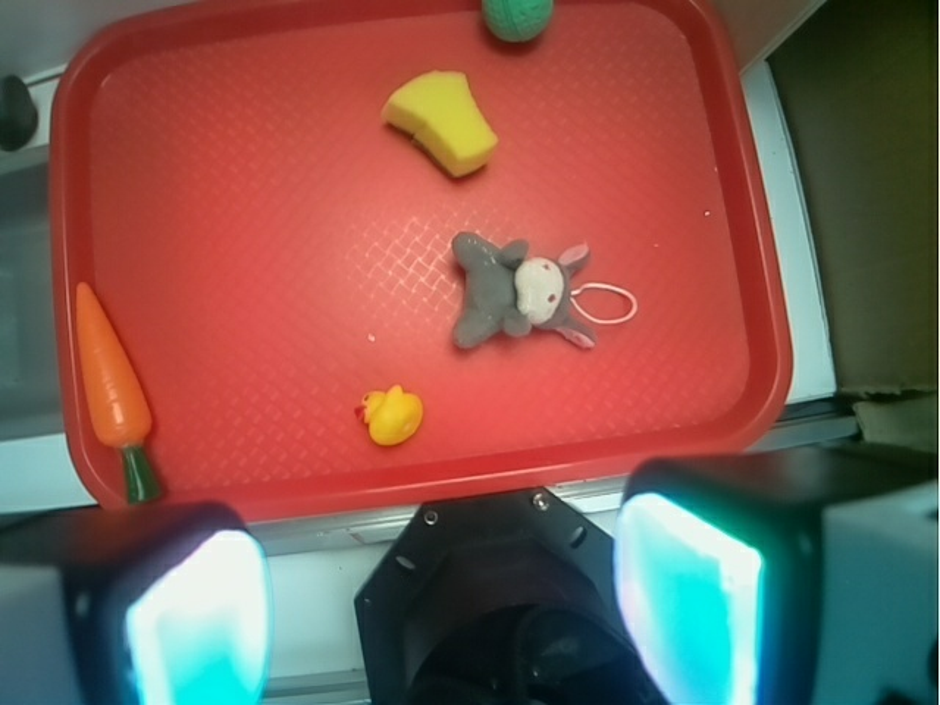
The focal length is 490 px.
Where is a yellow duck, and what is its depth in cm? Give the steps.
Location: (392, 414)
Opposite edges: (364, 423), (422, 408)
Apparent size = √((422 - 364)² + (423 - 408)²) = 60 px
True size ≈ 3.2 cm
Distance = focal length · true size / apparent size = 490 · 3.2 / 60 = 26.1 cm
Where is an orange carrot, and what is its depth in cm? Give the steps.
Location: (112, 385)
Opposite edges: (87, 401), (140, 384)
Apparent size = √((140 - 87)² + (401 - 384)²) = 56 px
True size ≈ 2.9 cm
Distance = focal length · true size / apparent size = 490 · 2.9 / 56 = 25.4 cm
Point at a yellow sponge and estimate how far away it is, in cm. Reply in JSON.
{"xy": [439, 121], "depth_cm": 25.4}
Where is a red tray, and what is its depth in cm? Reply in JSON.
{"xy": [742, 221], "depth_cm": 27.7}
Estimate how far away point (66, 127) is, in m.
0.265
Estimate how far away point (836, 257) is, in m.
0.284
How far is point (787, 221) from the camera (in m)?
0.298
